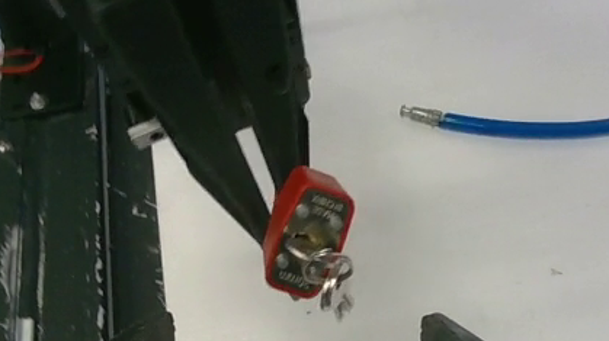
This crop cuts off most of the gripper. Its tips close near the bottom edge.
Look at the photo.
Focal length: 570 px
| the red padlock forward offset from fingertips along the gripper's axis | 31 mm |
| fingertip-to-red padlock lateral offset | right 4 mm |
